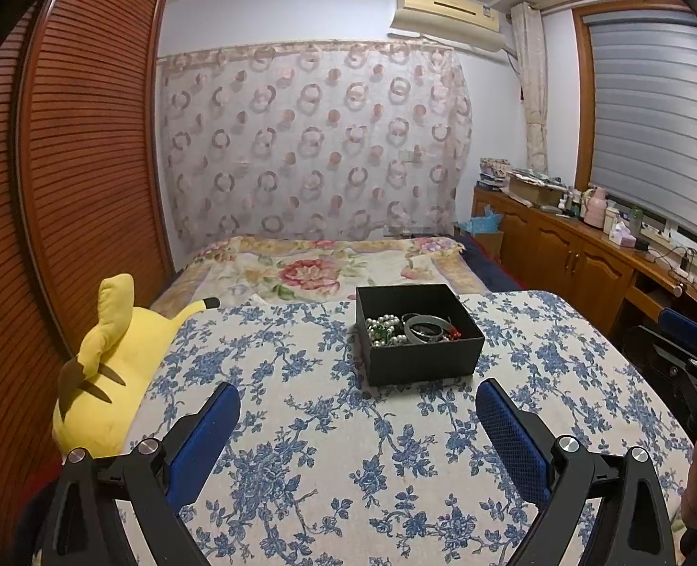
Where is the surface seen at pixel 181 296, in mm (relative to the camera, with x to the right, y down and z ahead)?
(-600, 42, 938)

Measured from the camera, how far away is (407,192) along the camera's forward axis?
7.014 ft

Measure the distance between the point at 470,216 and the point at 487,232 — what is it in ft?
1.676

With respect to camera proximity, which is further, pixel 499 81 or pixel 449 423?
pixel 499 81

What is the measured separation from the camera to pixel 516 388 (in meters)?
0.290

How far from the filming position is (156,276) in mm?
1062

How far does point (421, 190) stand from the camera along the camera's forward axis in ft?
7.003

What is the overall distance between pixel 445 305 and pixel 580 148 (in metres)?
2.005

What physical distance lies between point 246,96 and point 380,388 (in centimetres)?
211.9

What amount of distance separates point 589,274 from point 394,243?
3.469 feet

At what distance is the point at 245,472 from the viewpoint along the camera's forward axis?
0.208 meters

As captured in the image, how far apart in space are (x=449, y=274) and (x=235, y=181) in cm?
160.8

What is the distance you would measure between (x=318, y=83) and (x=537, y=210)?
167.6cm

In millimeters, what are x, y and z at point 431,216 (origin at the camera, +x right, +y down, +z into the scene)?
(649, -529, 2233)

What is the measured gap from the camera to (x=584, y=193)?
1.332 metres

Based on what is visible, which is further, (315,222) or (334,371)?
(315,222)

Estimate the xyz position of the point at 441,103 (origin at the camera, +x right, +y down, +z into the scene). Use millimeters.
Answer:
(681, -1365, 1843)

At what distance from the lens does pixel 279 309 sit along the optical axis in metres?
0.445

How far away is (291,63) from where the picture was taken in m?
1.621

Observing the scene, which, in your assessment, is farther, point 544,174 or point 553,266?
point 544,174

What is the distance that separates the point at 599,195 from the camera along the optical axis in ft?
3.873

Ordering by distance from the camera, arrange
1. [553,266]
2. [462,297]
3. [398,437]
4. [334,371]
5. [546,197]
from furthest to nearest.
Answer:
[546,197], [553,266], [462,297], [334,371], [398,437]

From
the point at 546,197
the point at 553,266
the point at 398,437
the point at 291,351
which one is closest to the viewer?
the point at 398,437
